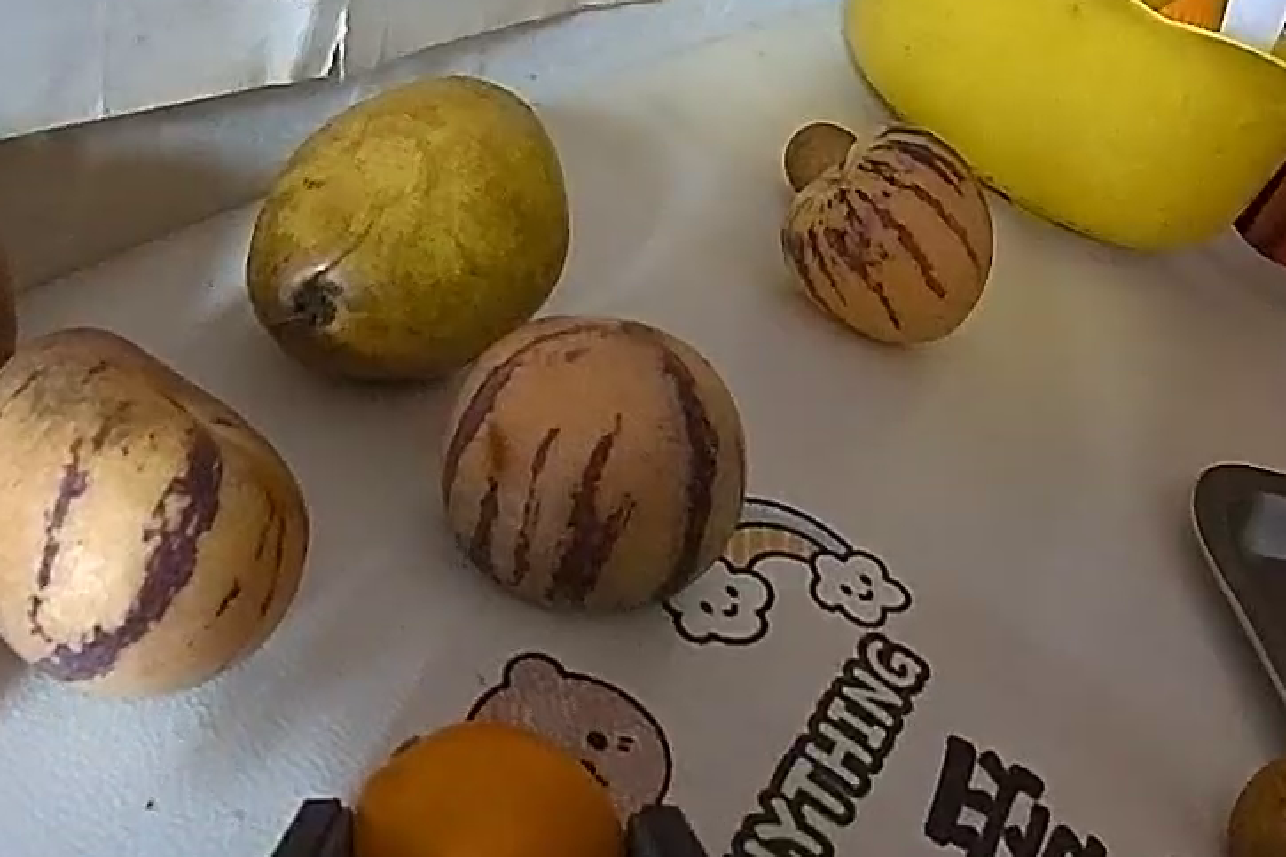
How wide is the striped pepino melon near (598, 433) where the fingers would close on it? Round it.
I'd put it at 5 centimetres.
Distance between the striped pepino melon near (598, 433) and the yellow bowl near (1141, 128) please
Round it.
I'd say 28 centimetres.
